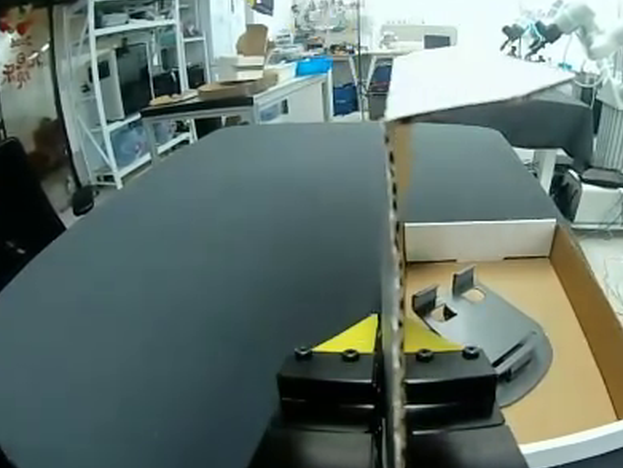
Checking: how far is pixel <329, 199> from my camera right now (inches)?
16.6 in
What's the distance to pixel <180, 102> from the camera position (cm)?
147.4 cm
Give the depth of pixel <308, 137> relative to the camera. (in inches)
26.0 in
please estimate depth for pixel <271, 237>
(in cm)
36.4 cm
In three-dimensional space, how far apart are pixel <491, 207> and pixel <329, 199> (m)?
0.201 m
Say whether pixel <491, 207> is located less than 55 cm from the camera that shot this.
Yes
